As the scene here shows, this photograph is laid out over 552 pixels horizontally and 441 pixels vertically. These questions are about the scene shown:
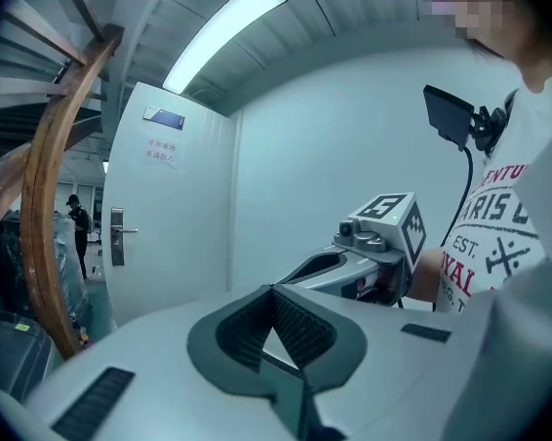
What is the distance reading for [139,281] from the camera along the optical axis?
688 millimetres

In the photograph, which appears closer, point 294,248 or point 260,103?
point 294,248

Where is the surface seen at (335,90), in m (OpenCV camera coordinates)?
(0.383, -0.810, 0.699)

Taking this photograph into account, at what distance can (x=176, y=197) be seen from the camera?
859 mm

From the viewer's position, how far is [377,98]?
58.2 cm

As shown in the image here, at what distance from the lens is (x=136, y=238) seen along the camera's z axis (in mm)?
681

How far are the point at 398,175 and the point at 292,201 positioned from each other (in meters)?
0.593

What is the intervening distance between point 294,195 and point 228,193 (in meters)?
0.573

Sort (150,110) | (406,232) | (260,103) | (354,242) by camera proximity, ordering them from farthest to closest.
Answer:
(260,103) → (150,110) → (354,242) → (406,232)

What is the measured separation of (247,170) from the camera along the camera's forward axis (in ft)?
3.521

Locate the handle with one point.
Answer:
[119,235]

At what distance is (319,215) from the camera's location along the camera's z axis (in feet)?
2.634

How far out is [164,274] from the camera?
0.811 metres

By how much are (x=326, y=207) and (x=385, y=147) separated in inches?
17.53

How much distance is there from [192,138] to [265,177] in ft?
2.031

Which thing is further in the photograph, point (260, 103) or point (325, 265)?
point (260, 103)

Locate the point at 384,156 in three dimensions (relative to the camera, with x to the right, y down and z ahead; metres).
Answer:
(0.548, -0.316, 0.610)

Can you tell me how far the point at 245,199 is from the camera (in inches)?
42.72
